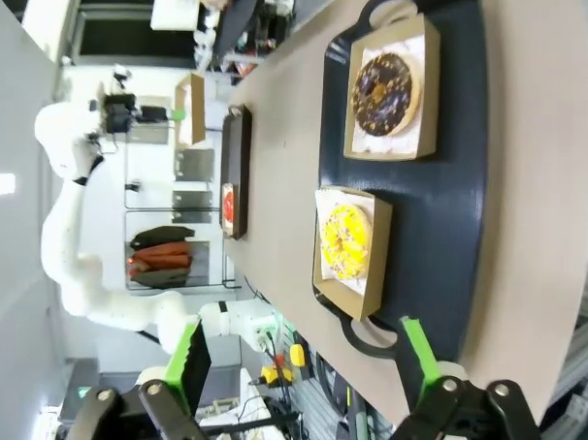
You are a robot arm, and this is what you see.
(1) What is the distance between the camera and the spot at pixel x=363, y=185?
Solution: 44.6 centimeters
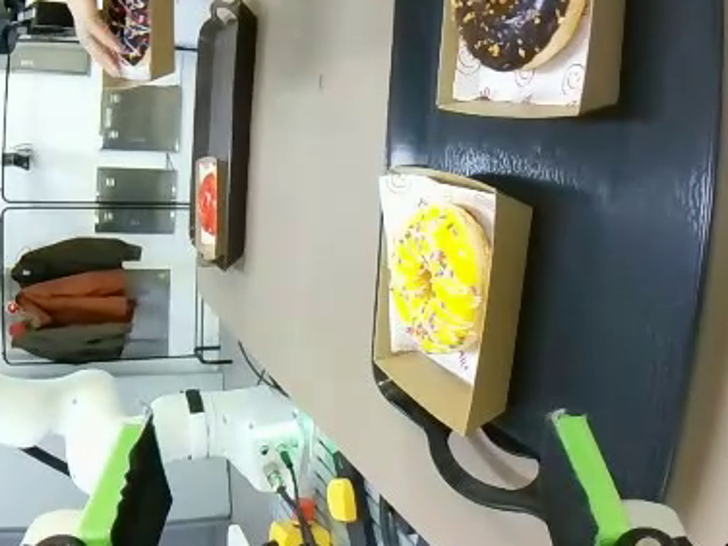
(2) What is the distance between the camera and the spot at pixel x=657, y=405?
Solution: 31.1 centimeters
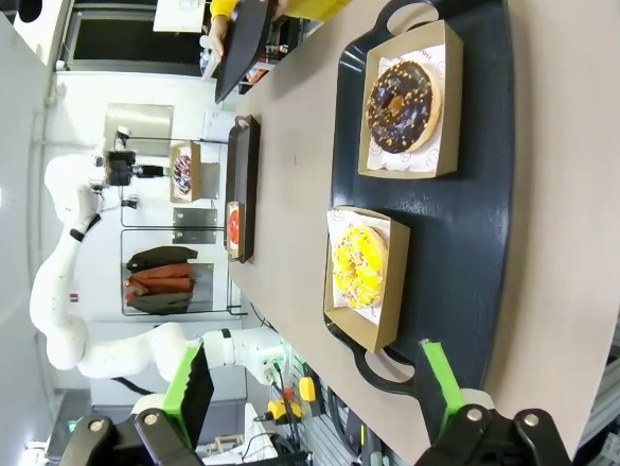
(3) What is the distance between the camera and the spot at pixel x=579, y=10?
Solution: 19.8 centimeters
